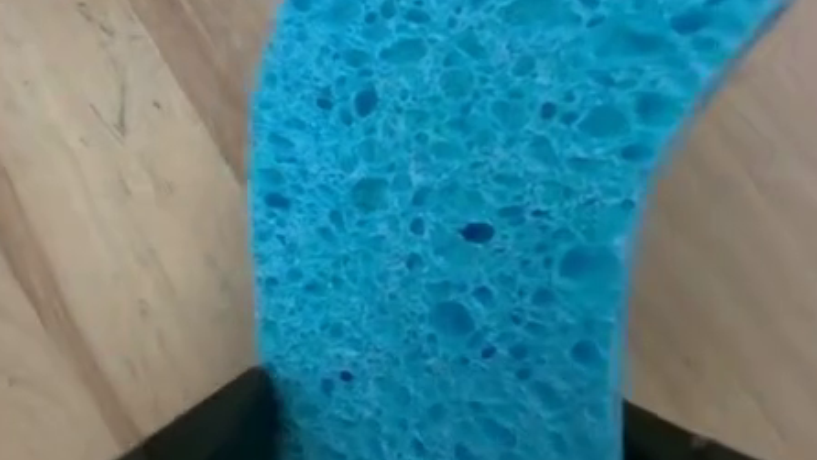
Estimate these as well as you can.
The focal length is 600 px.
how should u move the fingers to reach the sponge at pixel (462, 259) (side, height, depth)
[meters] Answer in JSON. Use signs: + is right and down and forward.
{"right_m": 0.005, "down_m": -0.033, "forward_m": -0.026}

